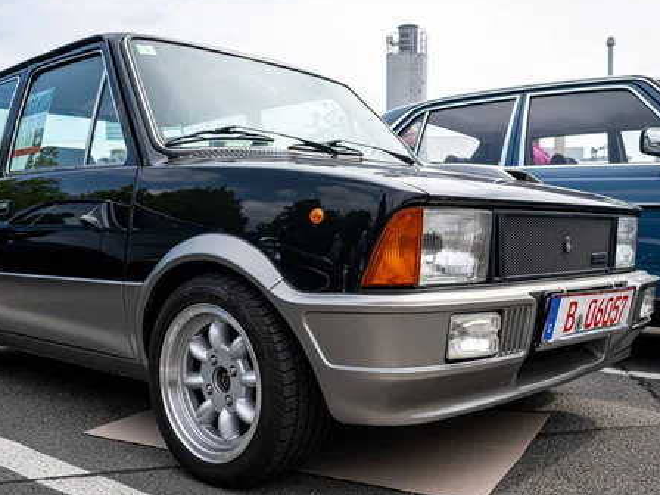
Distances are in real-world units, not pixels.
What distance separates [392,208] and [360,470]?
988mm

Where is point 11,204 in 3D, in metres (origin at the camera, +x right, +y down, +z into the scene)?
(-1.47, -0.20, 3.38)

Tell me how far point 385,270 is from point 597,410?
1724mm

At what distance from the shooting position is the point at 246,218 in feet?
7.84

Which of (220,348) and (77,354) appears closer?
(220,348)

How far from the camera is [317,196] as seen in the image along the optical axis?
2264 mm

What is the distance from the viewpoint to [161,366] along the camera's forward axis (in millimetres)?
2590

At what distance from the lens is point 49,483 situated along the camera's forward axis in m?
2.43

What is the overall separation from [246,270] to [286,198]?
0.26m

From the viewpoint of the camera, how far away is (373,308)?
2.09m

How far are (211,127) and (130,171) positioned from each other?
0.38 m

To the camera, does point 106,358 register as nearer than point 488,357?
No

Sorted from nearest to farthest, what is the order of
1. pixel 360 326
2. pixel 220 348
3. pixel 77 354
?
pixel 360 326, pixel 220 348, pixel 77 354

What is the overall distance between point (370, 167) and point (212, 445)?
114 centimetres

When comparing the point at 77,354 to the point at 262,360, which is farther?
the point at 77,354

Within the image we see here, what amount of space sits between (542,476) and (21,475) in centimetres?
177

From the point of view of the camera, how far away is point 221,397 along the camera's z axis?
2522mm

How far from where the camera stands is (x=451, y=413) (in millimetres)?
2226

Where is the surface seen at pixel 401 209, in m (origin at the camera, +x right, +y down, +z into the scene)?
(0.20, -0.11, 2.15)

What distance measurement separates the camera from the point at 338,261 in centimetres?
218

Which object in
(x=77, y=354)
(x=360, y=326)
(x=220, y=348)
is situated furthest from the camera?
(x=77, y=354)

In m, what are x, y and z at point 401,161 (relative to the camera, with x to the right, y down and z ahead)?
(0.33, -0.39, 3.44)

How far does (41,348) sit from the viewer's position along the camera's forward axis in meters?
3.27
